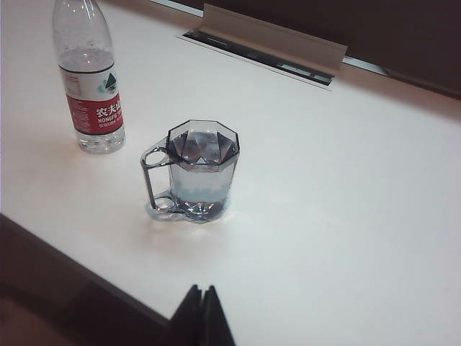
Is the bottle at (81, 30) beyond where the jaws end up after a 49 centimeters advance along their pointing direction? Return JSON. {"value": false}
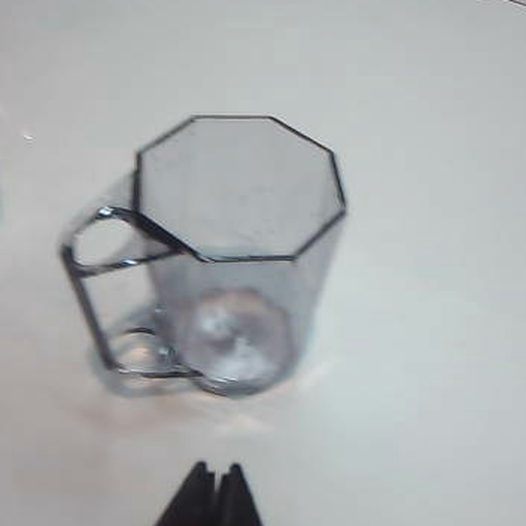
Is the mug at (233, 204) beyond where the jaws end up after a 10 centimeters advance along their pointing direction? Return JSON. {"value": true}
